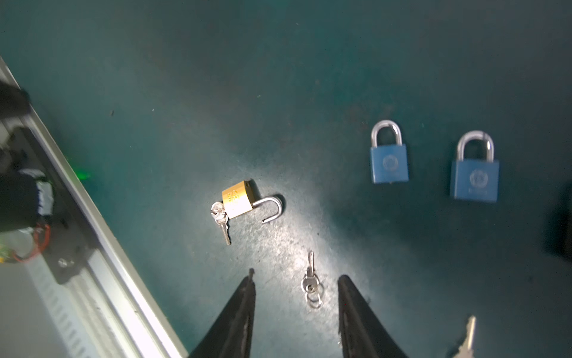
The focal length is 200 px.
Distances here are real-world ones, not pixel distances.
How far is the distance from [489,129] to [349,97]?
0.318 feet

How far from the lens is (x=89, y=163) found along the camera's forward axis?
237 millimetres

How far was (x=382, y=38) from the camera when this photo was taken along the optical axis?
156 millimetres

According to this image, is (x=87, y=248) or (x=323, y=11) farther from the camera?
(x=87, y=248)

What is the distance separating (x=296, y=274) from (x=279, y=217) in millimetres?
46

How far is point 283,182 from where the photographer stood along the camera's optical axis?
0.174 metres

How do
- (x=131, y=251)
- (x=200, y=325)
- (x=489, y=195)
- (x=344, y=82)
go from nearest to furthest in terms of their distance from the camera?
(x=489, y=195), (x=344, y=82), (x=200, y=325), (x=131, y=251)

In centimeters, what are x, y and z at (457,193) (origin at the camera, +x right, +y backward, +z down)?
(10.6, -13.3, 1.3)

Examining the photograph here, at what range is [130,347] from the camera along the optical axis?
21.4 centimetres

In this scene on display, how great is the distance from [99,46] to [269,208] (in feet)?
0.900

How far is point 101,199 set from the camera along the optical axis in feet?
0.757

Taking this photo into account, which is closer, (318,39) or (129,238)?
(318,39)

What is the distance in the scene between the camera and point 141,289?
21.3 centimetres

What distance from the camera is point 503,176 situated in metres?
0.135

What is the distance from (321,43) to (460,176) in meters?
0.140

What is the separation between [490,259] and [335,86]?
16.0 cm

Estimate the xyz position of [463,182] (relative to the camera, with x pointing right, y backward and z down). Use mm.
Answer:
(109, -132, 6)

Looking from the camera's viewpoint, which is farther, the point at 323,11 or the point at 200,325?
the point at 200,325

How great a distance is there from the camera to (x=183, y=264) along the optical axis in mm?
199

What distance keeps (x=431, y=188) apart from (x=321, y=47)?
13.5 centimetres

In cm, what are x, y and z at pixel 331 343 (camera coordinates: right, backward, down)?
(2.7, -16.1, 12.8)

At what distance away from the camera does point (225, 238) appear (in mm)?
187

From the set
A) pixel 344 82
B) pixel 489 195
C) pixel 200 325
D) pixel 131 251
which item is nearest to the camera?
pixel 489 195
